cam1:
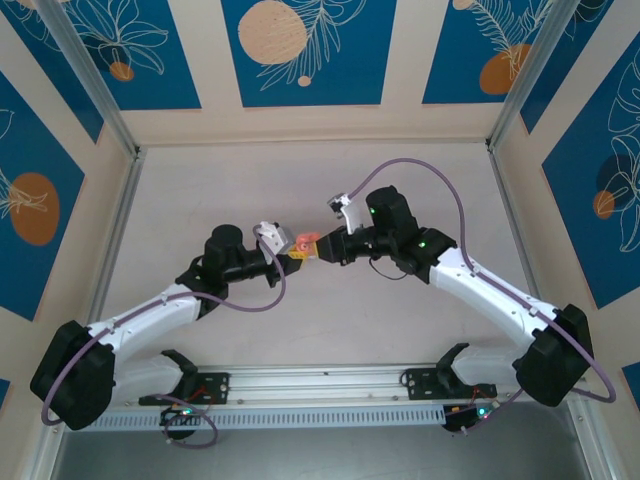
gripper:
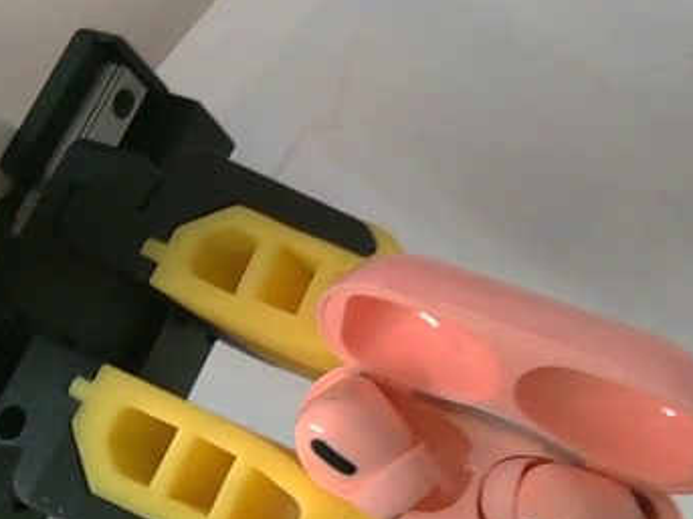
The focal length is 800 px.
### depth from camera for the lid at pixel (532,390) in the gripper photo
Approximately 4.3 inches.

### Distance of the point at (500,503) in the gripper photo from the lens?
Approximately 4.5 inches.

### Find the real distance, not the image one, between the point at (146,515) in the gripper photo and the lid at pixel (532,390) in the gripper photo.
Approximately 2.5 inches.

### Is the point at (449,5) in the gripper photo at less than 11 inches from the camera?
No.

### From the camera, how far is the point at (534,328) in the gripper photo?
Approximately 4.0 inches.

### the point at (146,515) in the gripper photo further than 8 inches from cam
No.

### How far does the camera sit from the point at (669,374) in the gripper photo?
Approximately 3.8 inches.

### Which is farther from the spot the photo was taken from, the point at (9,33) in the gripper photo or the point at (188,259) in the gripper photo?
The point at (9,33) in the gripper photo.

